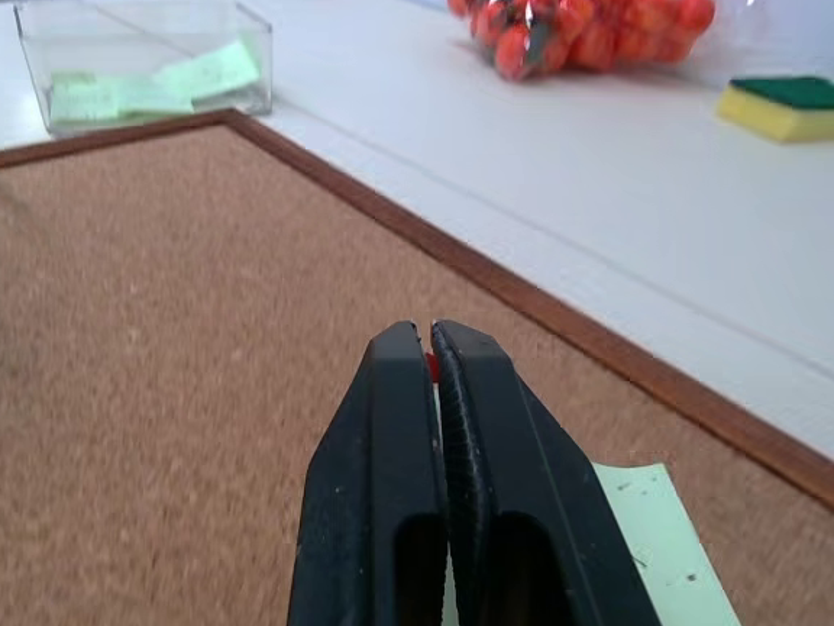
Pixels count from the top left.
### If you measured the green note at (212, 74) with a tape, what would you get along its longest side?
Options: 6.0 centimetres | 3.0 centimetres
6.0 centimetres

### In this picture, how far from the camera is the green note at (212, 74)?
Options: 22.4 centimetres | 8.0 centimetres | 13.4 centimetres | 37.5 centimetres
37.5 centimetres

